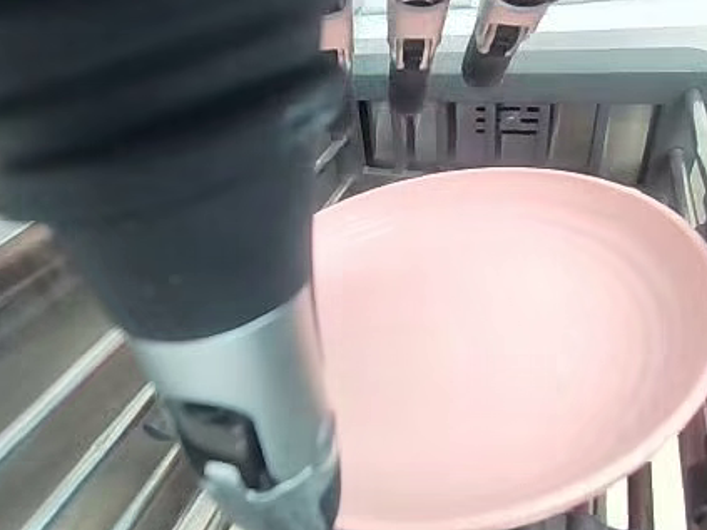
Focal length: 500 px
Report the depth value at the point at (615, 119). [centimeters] It's about 29.5 centimeters away.
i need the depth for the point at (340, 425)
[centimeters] Approximately 18.9 centimeters.
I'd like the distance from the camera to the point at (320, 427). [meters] 0.069 meters from the camera.
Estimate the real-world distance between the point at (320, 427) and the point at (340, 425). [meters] Roughly 0.125 meters.
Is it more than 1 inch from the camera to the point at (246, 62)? Yes
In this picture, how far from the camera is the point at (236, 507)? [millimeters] Around 70 millimeters.
